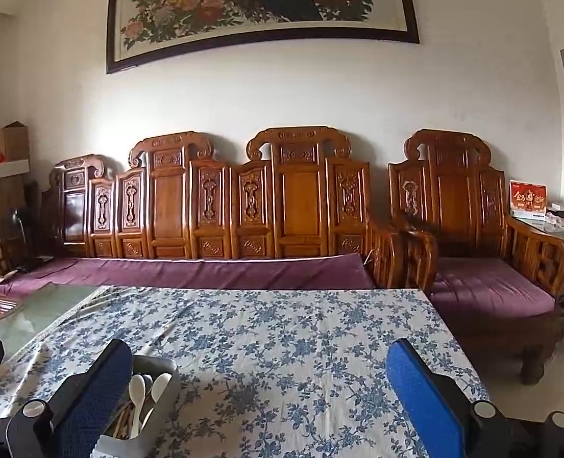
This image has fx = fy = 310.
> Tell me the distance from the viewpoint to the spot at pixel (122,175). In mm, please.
1655 millimeters
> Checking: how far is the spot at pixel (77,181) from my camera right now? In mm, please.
1688 millimeters
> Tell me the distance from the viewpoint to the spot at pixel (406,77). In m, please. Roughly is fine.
1.43 meters
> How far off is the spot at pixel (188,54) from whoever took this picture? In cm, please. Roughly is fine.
151 centimeters
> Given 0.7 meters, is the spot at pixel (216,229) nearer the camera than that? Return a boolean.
False
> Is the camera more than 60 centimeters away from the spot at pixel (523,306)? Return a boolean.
True
